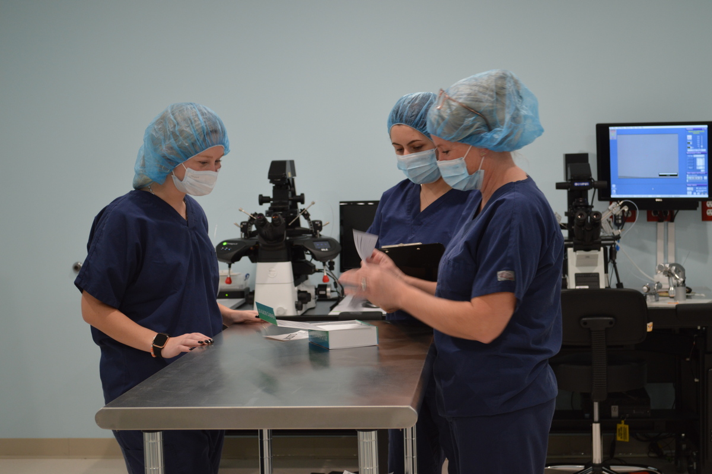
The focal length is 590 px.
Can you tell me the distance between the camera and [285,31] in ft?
11.2

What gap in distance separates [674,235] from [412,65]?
1.75m

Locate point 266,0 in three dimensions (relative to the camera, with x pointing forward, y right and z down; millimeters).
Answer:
(3393, -517, -1365)

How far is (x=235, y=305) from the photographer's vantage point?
3027 mm

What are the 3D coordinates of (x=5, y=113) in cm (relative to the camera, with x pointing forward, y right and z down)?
(349, -209, -73)

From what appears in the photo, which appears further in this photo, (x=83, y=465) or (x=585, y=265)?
(x=83, y=465)

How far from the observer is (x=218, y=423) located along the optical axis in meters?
1.05

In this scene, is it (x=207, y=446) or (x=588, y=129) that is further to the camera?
(x=588, y=129)

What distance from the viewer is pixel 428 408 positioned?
170 centimetres

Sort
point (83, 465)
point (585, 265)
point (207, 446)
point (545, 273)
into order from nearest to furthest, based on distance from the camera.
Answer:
point (545, 273), point (207, 446), point (585, 265), point (83, 465)

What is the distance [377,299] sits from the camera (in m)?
1.43

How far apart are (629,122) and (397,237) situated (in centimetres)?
199

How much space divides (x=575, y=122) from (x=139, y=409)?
9.58 feet

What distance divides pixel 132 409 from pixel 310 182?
2473mm

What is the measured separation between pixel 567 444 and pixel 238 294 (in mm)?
2029

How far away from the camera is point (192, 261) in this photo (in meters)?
1.72

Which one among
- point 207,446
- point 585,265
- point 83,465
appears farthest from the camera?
point 83,465

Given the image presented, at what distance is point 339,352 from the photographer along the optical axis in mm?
1447

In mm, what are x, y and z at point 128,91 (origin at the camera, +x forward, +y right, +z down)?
(3477, -1350, -861)

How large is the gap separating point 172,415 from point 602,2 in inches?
125

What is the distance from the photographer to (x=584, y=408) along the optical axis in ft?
9.71

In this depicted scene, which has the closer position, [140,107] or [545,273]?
[545,273]

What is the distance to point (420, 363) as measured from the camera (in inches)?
52.0
